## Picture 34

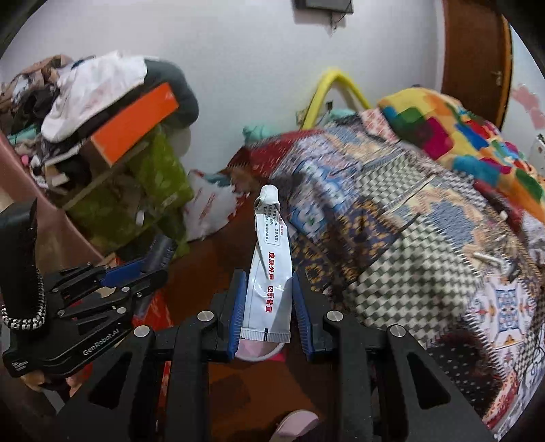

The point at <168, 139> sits 0.92 m from the camera.
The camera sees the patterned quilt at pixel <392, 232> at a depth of 0.33 m.
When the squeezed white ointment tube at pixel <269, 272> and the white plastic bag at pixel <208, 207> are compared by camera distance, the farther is the white plastic bag.
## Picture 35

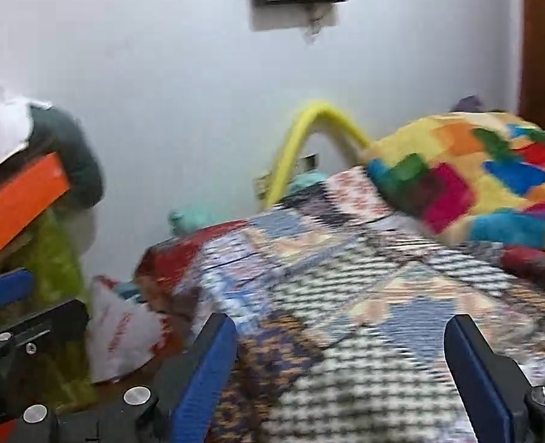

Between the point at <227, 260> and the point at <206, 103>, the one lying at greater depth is the point at <206, 103>.
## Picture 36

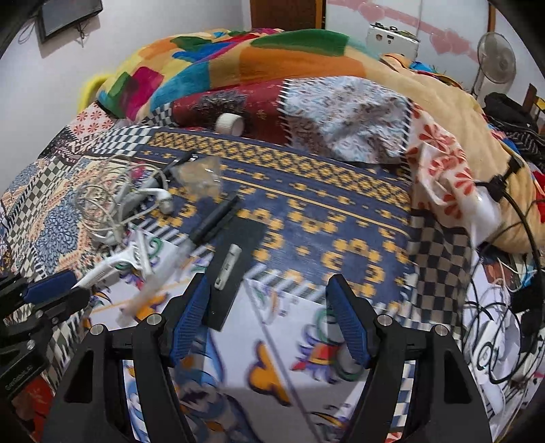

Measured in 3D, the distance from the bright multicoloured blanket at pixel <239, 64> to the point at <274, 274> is 0.30 m.
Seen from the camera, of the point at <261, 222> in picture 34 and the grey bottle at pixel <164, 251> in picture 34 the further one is the grey bottle at pixel <164, 251> in picture 34.
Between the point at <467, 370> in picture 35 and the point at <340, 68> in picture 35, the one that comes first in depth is the point at <467, 370> in picture 35.
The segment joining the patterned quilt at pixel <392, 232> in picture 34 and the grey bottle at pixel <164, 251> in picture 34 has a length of 0.35 m.
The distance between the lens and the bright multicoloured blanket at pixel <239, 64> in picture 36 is 0.24 m.
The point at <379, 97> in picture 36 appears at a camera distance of 0.19 m.
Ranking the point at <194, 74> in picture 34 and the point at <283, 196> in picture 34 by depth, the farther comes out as the point at <194, 74> in picture 34.
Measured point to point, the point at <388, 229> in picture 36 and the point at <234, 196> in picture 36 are 0.12 m apart.
